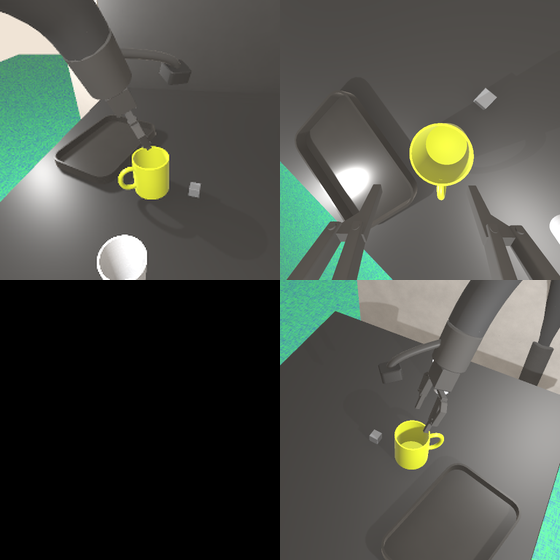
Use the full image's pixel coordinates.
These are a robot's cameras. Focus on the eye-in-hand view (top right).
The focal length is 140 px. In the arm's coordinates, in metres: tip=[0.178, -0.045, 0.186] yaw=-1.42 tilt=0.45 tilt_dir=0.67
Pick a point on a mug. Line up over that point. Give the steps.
Mug: pixel (441, 155)
Where the gripper would land: (442, 153)
Gap right in the picture ≈ -0.002 m
Gap up in the picture ≈ -0.005 m
Picture right, in the arm's axes = (cos(yaw), sin(yaw)) = (cos(-1.42), sin(-1.42)) = (0.150, -0.989)
Picture up, in the arm's axes = (-sin(yaw), cos(yaw)) = (0.989, 0.150)
Move = gap right × picture right + gap up × picture up = -0.002 × (0.150, -0.989) + (-0.005) × (0.989, 0.150) = (-0.005, 0.001) m
New position = tip + move = (0.178, -0.045) + (-0.005, 0.001) = (0.173, -0.044) m
Distance to move = √((-0.005)² + 0.001²) = 0.005 m
Lined up to begin with (within 0.02 m)? 0.005 < 0.02, so yes
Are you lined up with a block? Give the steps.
Block: pixel (484, 99)
Where the gripper would land: (442, 153)
Gap right in the picture ≈ 0.063 m
Gap up in the picture ≈ 0.091 m
Picture right, in the arm's axes = (cos(yaw), sin(yaw)) = (cos(-1.42), sin(-1.42)) = (0.150, -0.989)
Picture up, in the arm's axes = (-sin(yaw), cos(yaw)) = (0.989, 0.150)
Move = gap right × picture right + gap up × picture up = 0.063 × (0.150, -0.989) + 0.091 × (0.989, 0.150) = (0.099, -0.049) m
New position = tip + move = (0.178, -0.045) + (0.099, -0.049) = (0.277, -0.094) m
Distance to move = √(0.099² + (-0.049)²) = 0.110 m
Lined up (within 0.02 m)? 0.110 ≥ 0.02, so no
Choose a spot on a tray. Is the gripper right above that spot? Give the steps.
Tray: pixel (353, 158)
Where the gripper would land: (442, 153)
Gap right in the picture ≈ -0.199 m
Gap up in the picture ≈ -0.024 m
Picture right, in the arm's axes = (cos(yaw), sin(yaw)) = (cos(-1.42), sin(-1.42)) = (0.150, -0.989)
Picture up, in the arm's axes = (-sin(yaw), cos(yaw)) = (0.989, 0.150)
Move = gap right × picture right + gap up × picture up = -0.199 × (0.150, -0.989) + (-0.024) × (0.989, 0.150) = (-0.054, 0.193) m
New position = tip + move = (0.178, -0.045) + (-0.054, 0.193) = (0.124, 0.148) m
Distance to move = √((-0.054)² + 0.193²) = 0.200 m
Lined up (within 0.02 m)? 0.200 ≥ 0.02, so no
